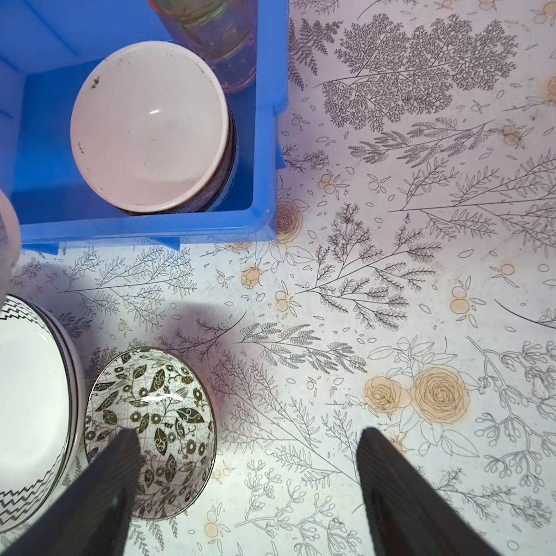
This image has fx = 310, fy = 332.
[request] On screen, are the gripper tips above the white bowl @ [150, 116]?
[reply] No.
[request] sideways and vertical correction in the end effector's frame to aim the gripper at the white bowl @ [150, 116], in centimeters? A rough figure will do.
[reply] The gripper should go 8 cm left and 8 cm up.
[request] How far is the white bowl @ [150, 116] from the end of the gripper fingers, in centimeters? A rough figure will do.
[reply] Looks like 25 cm.
